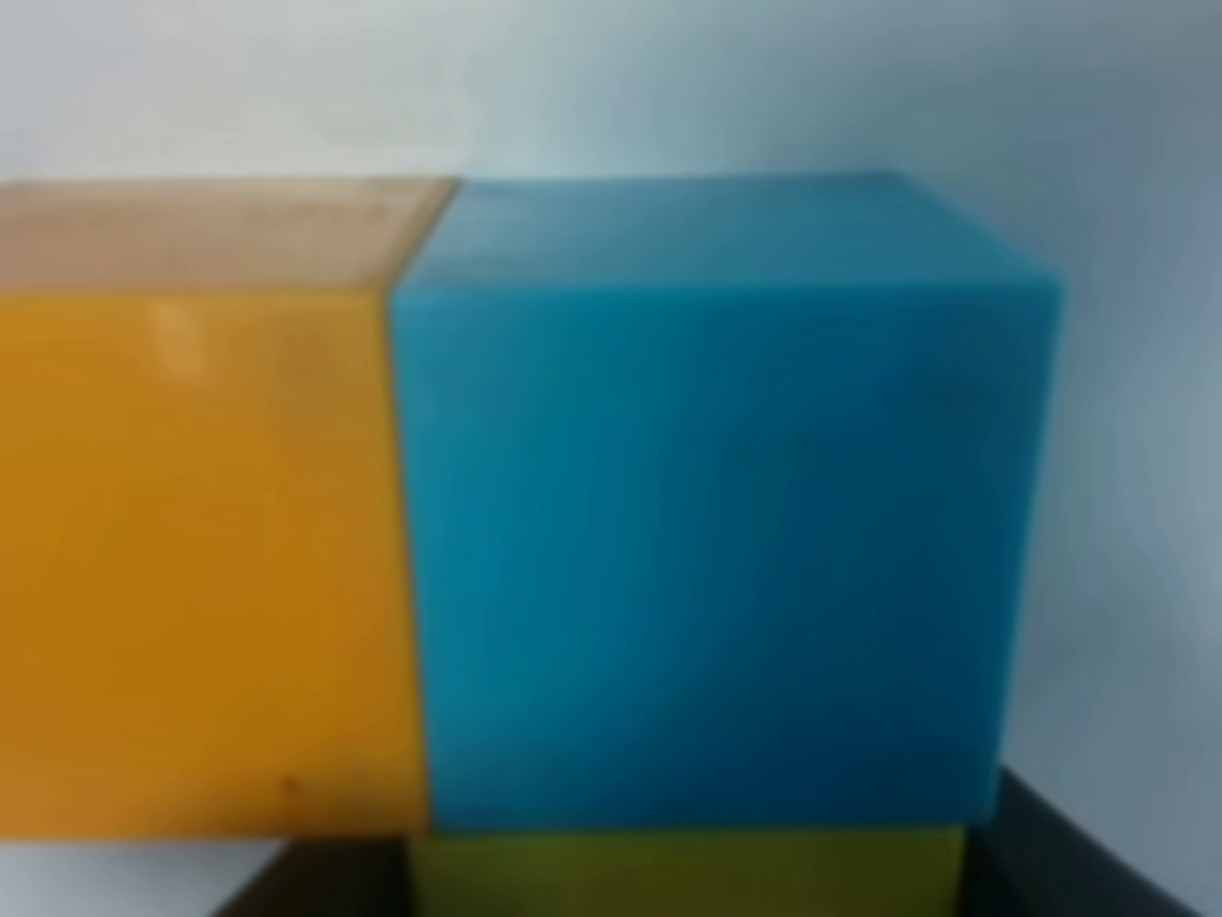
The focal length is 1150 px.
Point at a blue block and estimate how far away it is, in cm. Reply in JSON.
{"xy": [718, 425], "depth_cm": 7.5}
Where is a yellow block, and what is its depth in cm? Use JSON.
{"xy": [210, 658], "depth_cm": 8.1}
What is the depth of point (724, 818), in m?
0.086
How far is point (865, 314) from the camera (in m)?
0.072
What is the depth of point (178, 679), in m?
0.081
